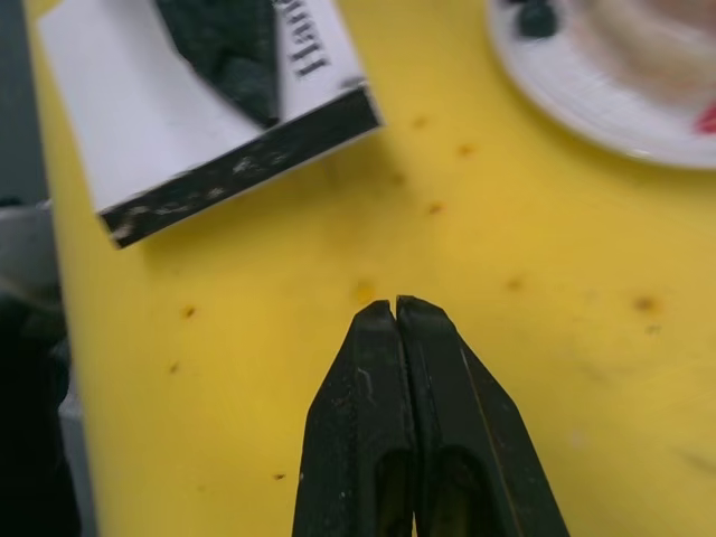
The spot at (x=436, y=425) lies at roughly 2.4 inches from the camera.
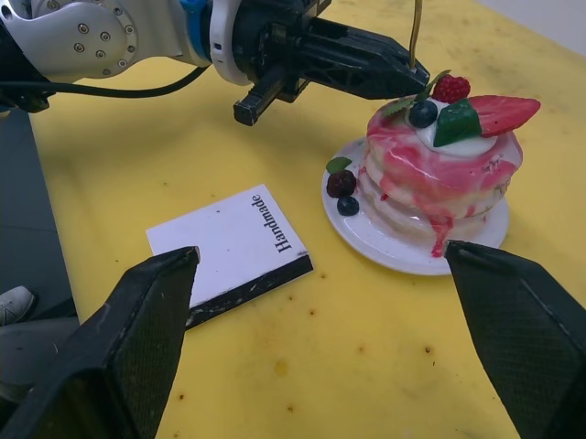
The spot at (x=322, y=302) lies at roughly 8.2 inches from the camera.
